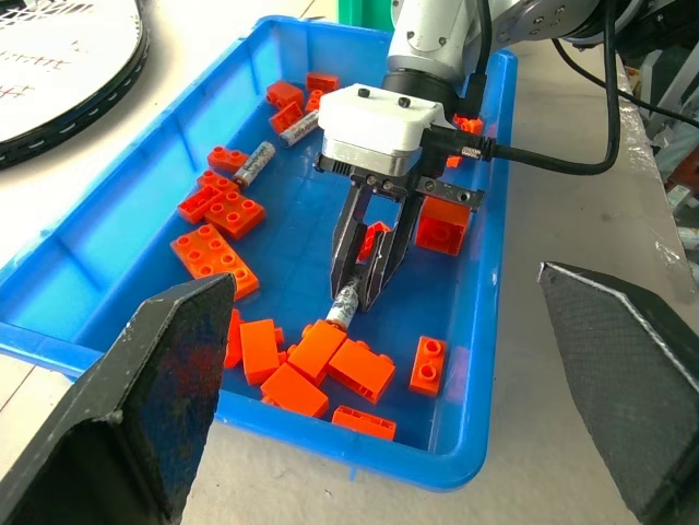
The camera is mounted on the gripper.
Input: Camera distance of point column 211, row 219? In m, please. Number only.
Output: 0.292
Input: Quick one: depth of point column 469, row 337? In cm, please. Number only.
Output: 19.9
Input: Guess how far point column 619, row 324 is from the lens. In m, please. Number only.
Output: 0.071
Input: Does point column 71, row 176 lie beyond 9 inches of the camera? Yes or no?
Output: yes
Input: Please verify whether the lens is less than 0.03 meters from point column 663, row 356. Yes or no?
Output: no
